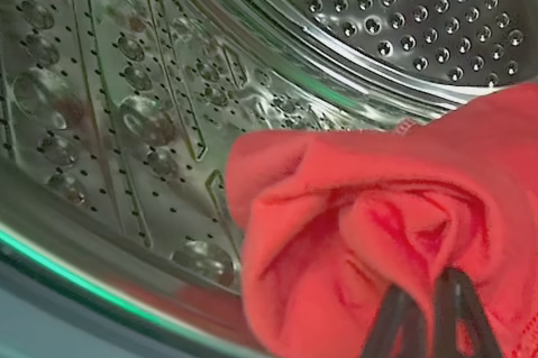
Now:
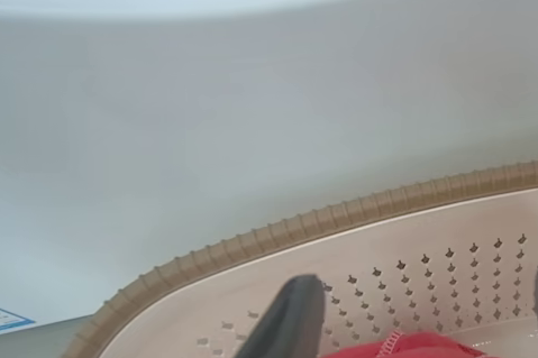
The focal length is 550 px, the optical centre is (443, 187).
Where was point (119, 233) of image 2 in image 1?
out of view
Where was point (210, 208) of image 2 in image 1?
out of view
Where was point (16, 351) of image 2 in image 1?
out of view
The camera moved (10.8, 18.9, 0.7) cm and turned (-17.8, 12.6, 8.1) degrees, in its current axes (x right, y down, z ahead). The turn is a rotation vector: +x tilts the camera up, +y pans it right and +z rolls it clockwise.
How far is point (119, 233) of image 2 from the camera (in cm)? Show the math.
Same point in image 1: out of view, so can't triangulate
Depth by eye ≈ 21.9 cm
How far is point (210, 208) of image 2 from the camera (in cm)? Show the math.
Same point in image 1: out of view, so can't triangulate
Depth by eye ≈ 21.8 cm
